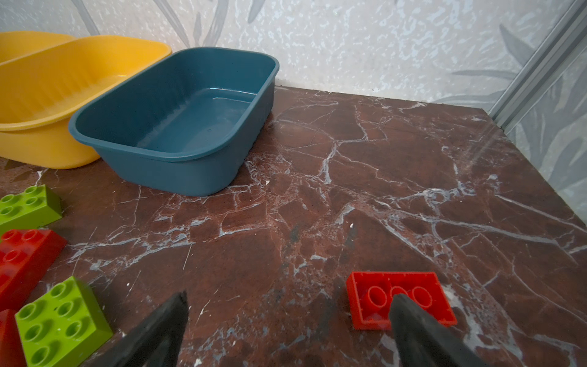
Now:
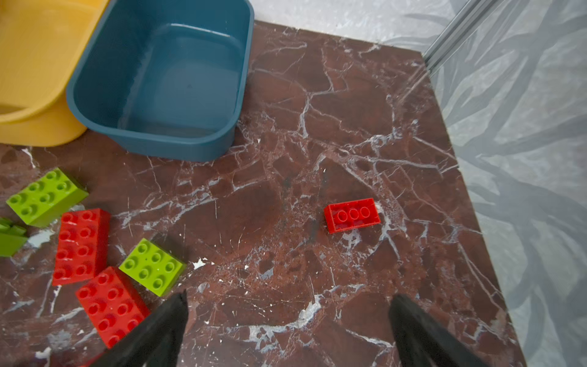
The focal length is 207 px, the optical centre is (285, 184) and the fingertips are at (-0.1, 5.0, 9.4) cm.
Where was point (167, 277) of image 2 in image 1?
[62, 347]
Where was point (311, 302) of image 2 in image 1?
out of view
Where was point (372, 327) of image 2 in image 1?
out of view
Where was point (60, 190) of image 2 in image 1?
[27, 204]
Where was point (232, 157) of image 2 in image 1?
[230, 196]
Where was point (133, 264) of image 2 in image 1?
[33, 311]
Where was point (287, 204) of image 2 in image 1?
[288, 265]
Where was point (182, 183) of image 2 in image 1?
[161, 219]
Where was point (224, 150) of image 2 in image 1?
[221, 186]
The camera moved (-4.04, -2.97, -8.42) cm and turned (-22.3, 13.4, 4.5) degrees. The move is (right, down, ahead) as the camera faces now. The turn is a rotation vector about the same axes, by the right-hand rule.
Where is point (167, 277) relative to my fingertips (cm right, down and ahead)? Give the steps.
Same point in image 1: (62, 347)
Lens distortion: small
With the camera's turn undone = (62, 347) rotated by (22.3, -13.4, -4.5) degrees = (17, 288)
Parallax in x = 17 - 167 = -150 px
Pixels from centre = 17 - 285 = -268 px
Depth = (focal length * move right - pixels from centre * move ahead) / parallax = (207 * (-4.04) - (-268) * (-8.42)) / (-150) = (-836.28 - 2256.56) / (-150) = -3092.84 / (-150) = 20.6 cm
Right of the camera: about -11.8 cm
Down from the camera: about 8.7 cm
From the fingertips = (right, down, depth) - fingertips = (-11.8, 8.7, 20.6) - (-0.1, 5.0, 9.4) = (-11.7, 3.7, 11.2) cm
Between the fingers? no
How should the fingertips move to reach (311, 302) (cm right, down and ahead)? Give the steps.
Same point in image 1: out of view, so can't triangulate
Depth by eye: about 23.6 cm
Right of the camera: about 2.9 cm
Down from the camera: about 12.6 cm
From the fingertips = (right, down, depth) - fingertips = (2.9, 12.6, 23.6) - (-0.1, 5.0, 9.4) = (3.0, 7.6, 14.2) cm
Between the fingers? no
